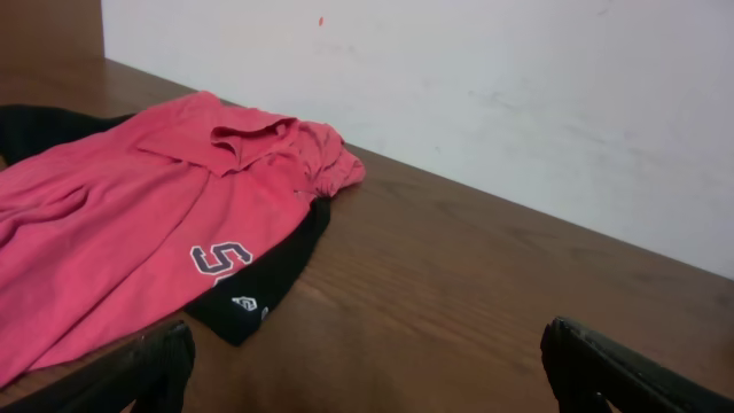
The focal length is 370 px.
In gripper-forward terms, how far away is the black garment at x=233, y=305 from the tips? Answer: Close to 14.9 cm.
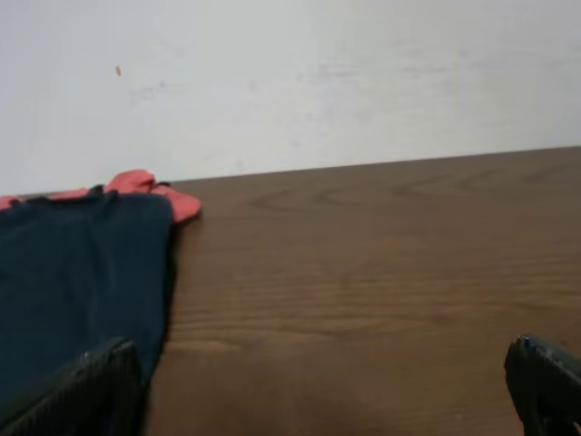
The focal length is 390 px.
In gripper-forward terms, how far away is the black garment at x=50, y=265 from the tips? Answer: Close to 24.5 cm.
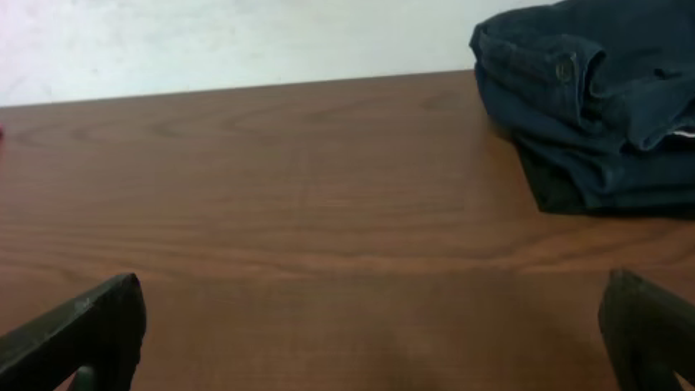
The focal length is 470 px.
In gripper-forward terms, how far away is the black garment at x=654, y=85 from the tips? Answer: Close to 21.5 cm.
